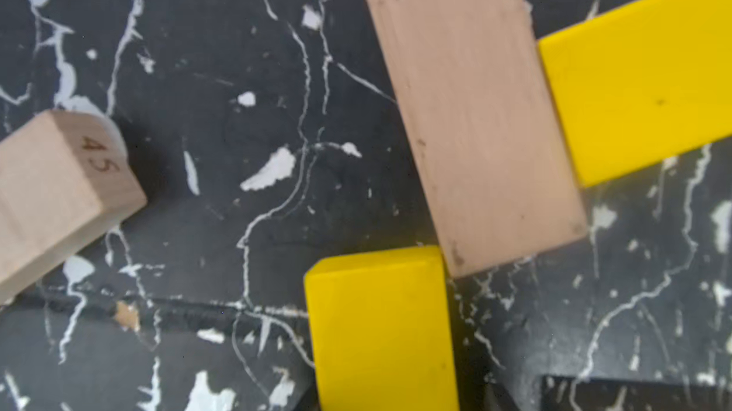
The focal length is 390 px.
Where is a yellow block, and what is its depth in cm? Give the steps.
Location: (390, 358)
Endpoints: (321, 408), (457, 393)
Apparent span = √((457 − 321)² + (408 − 393)²) = 137 px
Real span ≈ 2.8 cm
Distance = focal length × real span ÷ apparent span = 390 × 2.8 ÷ 137 = 8.0 cm
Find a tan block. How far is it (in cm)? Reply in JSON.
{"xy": [457, 55], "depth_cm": 7.4}
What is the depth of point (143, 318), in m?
0.100
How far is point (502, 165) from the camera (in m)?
0.074
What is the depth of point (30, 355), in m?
0.103
